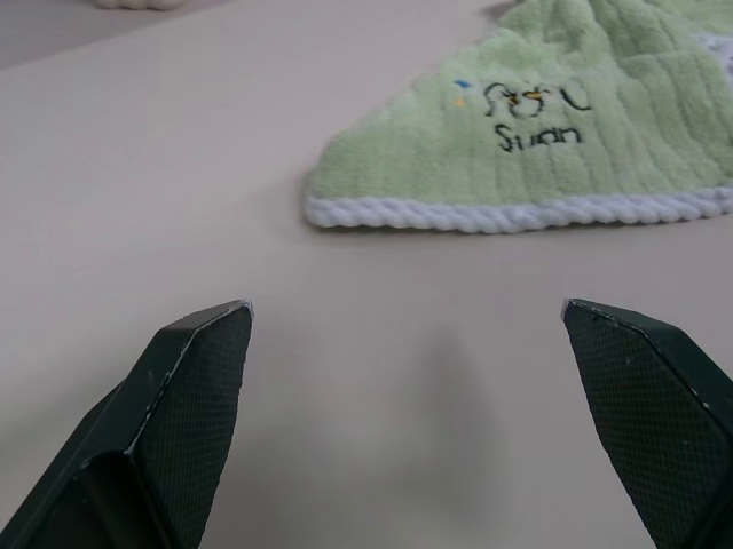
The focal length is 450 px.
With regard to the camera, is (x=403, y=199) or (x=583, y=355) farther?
(x=403, y=199)

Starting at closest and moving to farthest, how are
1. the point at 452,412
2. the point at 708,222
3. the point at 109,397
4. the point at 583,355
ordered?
1. the point at 109,397
2. the point at 583,355
3. the point at 452,412
4. the point at 708,222

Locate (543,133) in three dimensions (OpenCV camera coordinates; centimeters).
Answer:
(8.3, -6.8, 21.2)

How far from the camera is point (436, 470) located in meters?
0.12

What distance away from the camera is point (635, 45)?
24.1 cm

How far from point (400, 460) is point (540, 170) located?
14.4 cm

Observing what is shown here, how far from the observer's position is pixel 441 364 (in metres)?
0.14

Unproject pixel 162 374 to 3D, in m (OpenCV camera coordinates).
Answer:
(-0.030, 0.014, 0.065)

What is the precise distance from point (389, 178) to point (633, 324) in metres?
0.14

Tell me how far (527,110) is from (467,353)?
0.14m

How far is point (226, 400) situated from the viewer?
0.08m

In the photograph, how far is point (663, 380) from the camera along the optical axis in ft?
0.22

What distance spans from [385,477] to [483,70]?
216 mm

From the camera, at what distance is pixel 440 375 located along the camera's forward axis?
0.461ft

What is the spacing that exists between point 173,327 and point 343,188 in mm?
133

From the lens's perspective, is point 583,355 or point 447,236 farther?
point 447,236

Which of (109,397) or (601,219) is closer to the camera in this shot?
(109,397)

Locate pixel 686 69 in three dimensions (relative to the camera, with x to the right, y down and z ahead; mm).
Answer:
(157, -103, 220)

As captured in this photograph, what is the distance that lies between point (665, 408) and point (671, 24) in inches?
10.28

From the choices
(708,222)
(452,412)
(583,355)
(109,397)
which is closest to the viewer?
(109,397)

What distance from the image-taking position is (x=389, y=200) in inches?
7.64

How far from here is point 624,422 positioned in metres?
0.08

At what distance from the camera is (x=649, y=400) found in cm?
7.1
